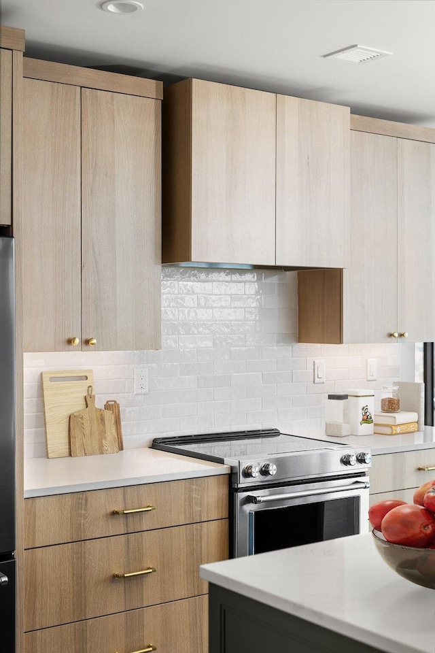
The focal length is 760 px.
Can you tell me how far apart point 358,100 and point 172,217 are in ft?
4.09

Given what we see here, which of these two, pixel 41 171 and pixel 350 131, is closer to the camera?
pixel 41 171

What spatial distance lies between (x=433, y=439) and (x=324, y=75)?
189 centimetres

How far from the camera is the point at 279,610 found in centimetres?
159

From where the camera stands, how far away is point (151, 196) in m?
3.28

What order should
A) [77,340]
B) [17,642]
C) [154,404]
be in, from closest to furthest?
1. [17,642]
2. [77,340]
3. [154,404]

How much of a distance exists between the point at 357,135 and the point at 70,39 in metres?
1.61

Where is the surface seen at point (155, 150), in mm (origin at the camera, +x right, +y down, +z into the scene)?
(-268, -758, 3287)

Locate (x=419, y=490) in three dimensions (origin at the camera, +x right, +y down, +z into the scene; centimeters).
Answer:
(45, 37, 170)

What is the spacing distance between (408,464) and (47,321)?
1915 millimetres

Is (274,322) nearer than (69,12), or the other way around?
(69,12)

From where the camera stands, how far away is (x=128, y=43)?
118 inches

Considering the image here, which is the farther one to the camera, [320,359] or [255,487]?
[320,359]

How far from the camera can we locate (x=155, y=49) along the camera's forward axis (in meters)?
3.07

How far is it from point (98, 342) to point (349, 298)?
4.64 feet

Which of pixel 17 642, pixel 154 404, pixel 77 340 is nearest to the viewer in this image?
pixel 17 642

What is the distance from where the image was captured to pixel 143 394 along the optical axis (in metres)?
3.64

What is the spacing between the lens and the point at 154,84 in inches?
129

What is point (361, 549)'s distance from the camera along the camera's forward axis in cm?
193

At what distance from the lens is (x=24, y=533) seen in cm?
263

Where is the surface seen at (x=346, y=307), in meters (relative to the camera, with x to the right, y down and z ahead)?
(0.66, -0.10, 3.91)

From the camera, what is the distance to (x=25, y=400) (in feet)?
10.9

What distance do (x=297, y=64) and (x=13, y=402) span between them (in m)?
1.87
